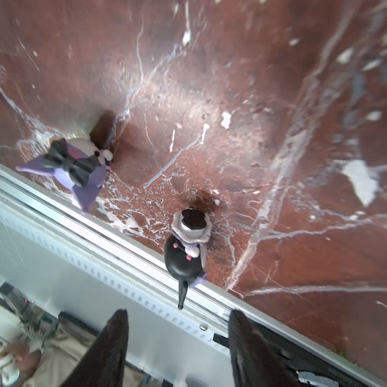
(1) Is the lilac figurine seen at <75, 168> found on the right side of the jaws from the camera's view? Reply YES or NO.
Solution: NO
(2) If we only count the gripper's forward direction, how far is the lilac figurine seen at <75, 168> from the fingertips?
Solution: 62 mm
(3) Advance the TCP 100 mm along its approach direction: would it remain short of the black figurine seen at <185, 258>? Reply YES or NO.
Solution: NO
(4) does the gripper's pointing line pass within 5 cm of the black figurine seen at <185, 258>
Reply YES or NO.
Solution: YES
